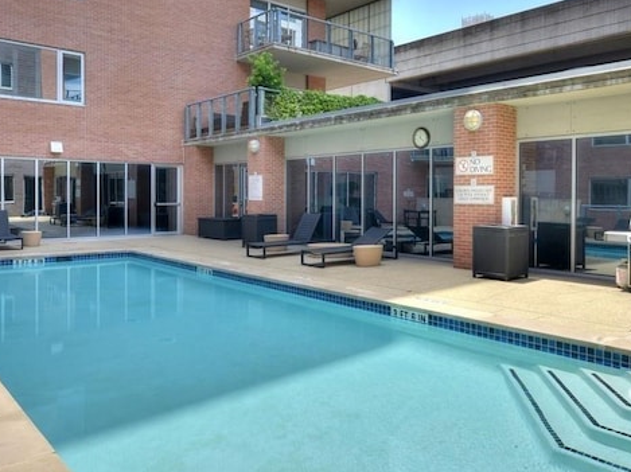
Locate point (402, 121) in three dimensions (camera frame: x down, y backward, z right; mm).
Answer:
(-2227, -10696, 1703)

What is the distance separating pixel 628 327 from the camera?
5143 millimetres

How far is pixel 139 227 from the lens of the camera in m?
17.1

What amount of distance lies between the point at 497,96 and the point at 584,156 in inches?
61.7

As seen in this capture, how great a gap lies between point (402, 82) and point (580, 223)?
16763 millimetres

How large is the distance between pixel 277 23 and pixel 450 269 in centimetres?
1063

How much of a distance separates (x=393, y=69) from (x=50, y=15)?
10.2 meters

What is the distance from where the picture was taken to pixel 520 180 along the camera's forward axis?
29.2 feet

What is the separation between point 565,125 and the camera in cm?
819

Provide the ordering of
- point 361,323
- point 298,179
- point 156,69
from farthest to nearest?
point 156,69, point 298,179, point 361,323

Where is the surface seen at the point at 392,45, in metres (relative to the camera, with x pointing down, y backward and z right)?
(-6.38, -18.24, 2.56)

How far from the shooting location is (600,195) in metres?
7.89

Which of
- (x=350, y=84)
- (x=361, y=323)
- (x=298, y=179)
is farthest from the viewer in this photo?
(x=350, y=84)

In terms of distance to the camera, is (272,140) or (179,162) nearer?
(272,140)

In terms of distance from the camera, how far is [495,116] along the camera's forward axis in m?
8.48

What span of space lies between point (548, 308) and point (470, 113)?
12.6ft

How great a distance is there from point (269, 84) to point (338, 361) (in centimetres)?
1089

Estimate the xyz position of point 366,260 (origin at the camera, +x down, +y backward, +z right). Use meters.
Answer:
(0.41, -9.73, 0.90)

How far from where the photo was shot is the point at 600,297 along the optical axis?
6637mm

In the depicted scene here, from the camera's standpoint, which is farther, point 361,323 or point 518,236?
point 518,236

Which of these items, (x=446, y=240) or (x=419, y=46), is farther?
(x=419, y=46)

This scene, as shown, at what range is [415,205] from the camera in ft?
35.0

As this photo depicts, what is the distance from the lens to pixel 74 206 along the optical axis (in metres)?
15.4
